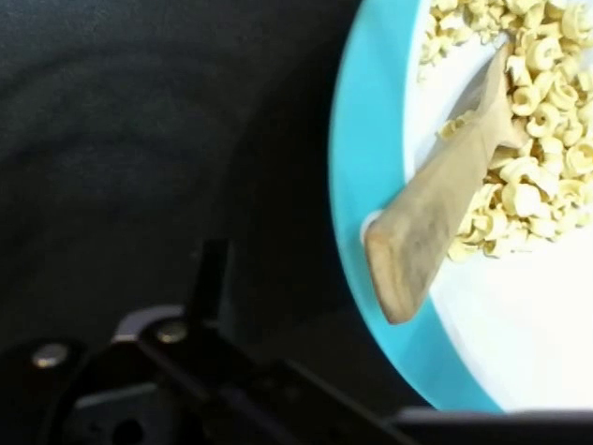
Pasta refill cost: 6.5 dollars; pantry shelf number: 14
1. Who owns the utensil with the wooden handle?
I can't tell from the photo.
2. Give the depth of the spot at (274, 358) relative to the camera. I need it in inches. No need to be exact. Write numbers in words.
fifteen inches
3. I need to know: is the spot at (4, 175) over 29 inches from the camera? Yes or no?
no
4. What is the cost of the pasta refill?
6.5 dollars
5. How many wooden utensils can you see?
One
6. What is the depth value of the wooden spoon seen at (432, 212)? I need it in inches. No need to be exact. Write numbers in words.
eight inches
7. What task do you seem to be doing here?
I seem to be reaching toward a dish of small pale yellow pieces, perhaps to pick up the utensil and scoop or stir them.
